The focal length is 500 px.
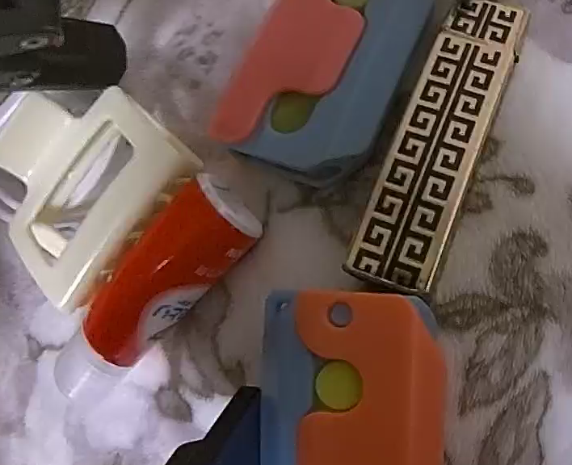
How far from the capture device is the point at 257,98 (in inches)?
4.75

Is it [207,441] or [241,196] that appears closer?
[207,441]

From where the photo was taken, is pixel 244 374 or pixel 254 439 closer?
pixel 254 439

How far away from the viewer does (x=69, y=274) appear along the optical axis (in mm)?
118

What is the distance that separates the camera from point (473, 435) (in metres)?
0.106

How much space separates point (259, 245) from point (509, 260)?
65 millimetres

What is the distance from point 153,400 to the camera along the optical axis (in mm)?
136

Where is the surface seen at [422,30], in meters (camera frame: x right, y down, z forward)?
(0.034, -0.054, 0.121)

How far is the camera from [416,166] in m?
0.110

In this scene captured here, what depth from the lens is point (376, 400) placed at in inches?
3.65

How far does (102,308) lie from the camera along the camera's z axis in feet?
0.392

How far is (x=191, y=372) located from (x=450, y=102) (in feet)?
0.320

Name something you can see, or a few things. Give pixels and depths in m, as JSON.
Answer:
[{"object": "cream clip", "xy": [81, 182], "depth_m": 0.125}, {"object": "gold Greek-key case", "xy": [436, 145], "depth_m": 0.109}, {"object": "red tube", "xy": [166, 274], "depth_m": 0.115}, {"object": "orange-and-blue toy cutter", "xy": [355, 440], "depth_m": 0.093}]

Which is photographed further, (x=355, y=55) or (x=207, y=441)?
(x=355, y=55)

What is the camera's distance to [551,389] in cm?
10.2

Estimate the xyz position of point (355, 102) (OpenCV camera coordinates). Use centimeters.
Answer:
(1.5, -3.1, 11.5)

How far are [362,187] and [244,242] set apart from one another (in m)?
0.034

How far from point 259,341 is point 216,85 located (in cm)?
7.7
